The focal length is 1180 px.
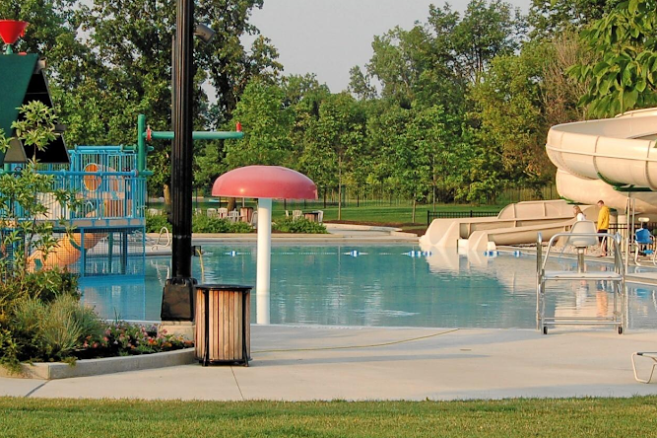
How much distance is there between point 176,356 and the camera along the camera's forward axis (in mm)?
12980

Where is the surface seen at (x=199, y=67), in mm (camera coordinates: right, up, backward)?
(-7648, 8989, -70513)

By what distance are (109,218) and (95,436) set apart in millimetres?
19228

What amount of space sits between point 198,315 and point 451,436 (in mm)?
5044

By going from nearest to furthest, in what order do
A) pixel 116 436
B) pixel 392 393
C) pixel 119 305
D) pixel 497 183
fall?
pixel 116 436 → pixel 392 393 → pixel 119 305 → pixel 497 183

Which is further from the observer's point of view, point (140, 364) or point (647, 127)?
point (647, 127)

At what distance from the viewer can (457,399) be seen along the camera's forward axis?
35.3 ft

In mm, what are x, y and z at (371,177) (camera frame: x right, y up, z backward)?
(2098, 2024, -57054)

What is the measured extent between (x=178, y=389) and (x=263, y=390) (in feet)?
2.60

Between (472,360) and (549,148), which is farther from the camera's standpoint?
(549,148)

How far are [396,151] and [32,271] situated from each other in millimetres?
41937

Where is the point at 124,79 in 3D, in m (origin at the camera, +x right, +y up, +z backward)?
(-10.92, 7.49, -63.86)

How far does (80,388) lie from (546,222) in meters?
30.4

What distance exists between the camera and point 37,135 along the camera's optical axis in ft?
52.7

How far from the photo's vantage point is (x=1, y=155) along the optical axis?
29.4 meters

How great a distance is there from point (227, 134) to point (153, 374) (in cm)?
1723

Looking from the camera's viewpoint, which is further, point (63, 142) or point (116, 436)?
point (63, 142)

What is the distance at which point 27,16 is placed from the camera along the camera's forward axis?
55.6 meters

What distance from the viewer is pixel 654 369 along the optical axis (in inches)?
490

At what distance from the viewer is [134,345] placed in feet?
43.2

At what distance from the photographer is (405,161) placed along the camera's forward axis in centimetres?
5588

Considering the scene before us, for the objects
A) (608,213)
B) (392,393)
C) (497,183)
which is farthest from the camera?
(497,183)

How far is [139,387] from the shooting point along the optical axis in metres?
11.3
